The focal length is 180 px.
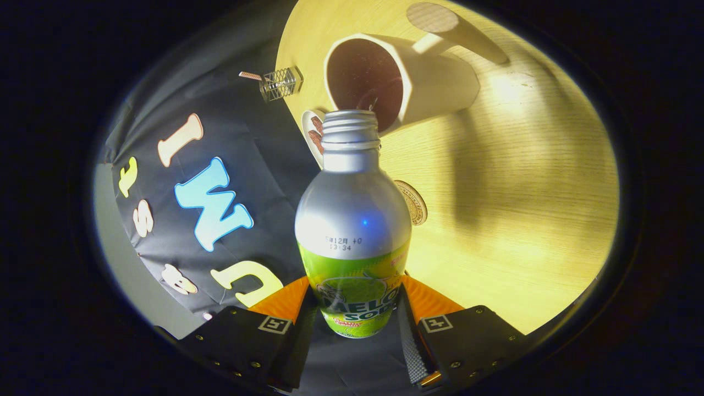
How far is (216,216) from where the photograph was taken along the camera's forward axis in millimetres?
566

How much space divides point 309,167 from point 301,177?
2.28 inches

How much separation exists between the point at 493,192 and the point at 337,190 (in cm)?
18.4

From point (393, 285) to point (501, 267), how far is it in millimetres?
220

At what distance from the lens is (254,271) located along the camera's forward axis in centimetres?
62.9

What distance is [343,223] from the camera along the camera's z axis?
0.075 meters

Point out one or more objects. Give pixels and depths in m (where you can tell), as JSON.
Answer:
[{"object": "white ceramic cup", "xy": [435, 82]}, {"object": "round coaster", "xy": [416, 203], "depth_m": 0.297}]

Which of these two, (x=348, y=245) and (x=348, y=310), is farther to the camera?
(x=348, y=310)

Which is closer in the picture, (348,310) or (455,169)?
(348,310)

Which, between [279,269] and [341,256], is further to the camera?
[279,269]

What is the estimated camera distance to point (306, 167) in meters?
0.677

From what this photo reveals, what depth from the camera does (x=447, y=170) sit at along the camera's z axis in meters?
0.206

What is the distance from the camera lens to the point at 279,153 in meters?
0.636

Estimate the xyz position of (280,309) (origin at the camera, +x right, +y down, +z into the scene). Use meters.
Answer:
(-0.046, 0.071, 0.083)

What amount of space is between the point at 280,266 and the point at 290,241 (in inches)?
5.37

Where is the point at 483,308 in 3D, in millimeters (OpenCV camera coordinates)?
(68, 65, 64)

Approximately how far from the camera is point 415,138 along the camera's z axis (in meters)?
0.217

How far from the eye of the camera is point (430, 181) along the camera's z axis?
0.245m
